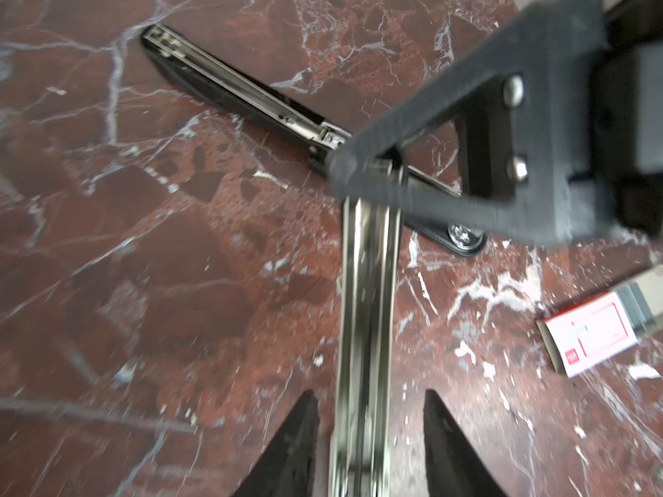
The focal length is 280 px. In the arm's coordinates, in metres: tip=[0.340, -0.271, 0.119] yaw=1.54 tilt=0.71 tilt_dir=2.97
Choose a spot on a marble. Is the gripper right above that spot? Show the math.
Marble: at (167, 258)
Where the gripper would land: (349, 361)
Gap right in the image ≈ -0.129 m
Gap up in the image ≈ 0.068 m
Image right, in the arm's axes = (cos(yaw), sin(yaw)) = (cos(1.54), sin(1.54)) = (0.031, 1.000)
Image up, in the arm's axes = (-sin(yaw), cos(yaw)) = (-1.000, 0.031)
Move = gap right × image right + gap up × image up = -0.129 × (0.031, 1.000) + 0.068 × (-1.000, 0.031) = (-0.072, -0.127) m
Goal = tip + move = (0.340, -0.271) + (-0.072, -0.127) = (0.268, -0.398) m
Distance to move = √((-0.072)² + (-0.127)²) = 0.146 m
Lined up (within 0.02 m)? 0.146 ≥ 0.02, so no
